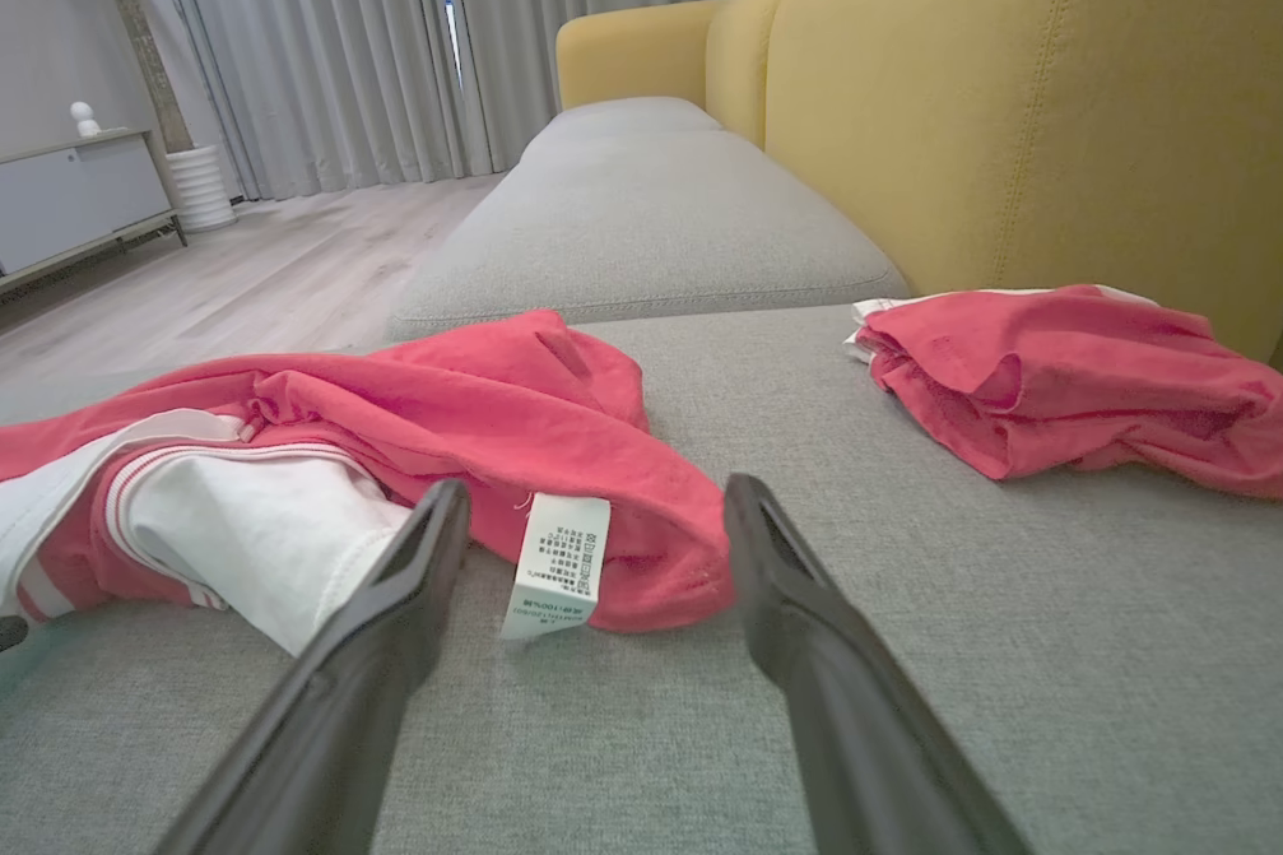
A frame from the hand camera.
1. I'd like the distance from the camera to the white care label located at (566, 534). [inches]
7.7 inches
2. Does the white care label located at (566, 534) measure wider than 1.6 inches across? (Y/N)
N
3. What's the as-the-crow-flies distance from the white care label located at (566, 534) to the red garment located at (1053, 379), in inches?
7.5 inches
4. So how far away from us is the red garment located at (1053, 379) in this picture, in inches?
9.0 inches
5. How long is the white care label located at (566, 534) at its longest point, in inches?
1.7 inches
